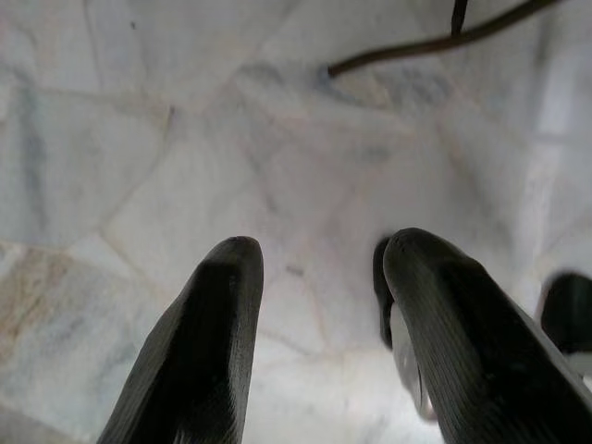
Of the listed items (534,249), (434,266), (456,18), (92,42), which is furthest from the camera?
(92,42)

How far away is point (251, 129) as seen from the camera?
714mm

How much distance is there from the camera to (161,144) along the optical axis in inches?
29.18

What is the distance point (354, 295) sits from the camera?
2.218ft

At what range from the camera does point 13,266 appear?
77.1cm

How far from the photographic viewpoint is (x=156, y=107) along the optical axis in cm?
75.4

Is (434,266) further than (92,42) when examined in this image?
No

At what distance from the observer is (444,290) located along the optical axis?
70mm

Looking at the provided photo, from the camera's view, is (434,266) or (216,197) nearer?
(434,266)

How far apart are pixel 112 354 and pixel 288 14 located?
751 mm

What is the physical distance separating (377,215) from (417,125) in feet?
0.592

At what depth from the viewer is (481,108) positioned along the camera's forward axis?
26.52 inches

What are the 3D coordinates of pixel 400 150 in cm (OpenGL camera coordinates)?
(18.5, 13.5, -68.2)

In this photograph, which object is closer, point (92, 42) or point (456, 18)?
point (456, 18)

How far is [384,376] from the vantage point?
0.665 metres

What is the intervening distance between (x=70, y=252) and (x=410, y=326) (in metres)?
0.829

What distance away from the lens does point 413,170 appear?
67.8 centimetres

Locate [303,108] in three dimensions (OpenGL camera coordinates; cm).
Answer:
(1.0, 21.8, -70.4)

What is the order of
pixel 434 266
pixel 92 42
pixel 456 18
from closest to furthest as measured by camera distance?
pixel 434 266 → pixel 456 18 → pixel 92 42

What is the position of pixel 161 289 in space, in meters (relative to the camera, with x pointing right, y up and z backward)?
(-0.265, -0.125, -0.723)

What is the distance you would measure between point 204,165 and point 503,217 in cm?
55.7

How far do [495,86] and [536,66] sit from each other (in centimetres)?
8.0

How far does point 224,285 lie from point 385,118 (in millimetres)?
673
